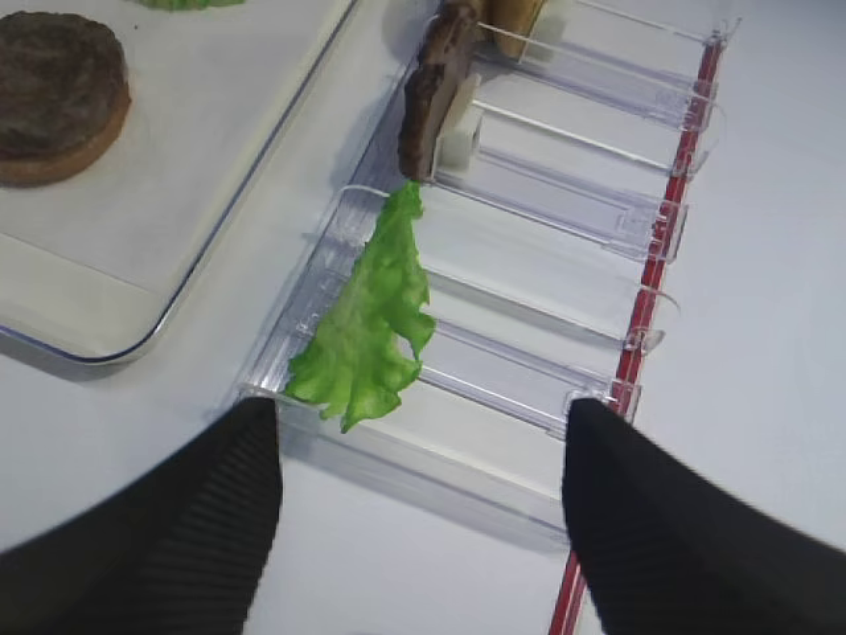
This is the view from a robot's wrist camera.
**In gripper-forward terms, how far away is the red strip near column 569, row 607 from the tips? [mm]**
about 113 mm

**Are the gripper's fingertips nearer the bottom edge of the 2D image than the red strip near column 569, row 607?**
no

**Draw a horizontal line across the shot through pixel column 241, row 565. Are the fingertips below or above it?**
above

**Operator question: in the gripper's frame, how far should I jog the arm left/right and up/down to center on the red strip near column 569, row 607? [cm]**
right: 6.4 cm / down: 16.6 cm

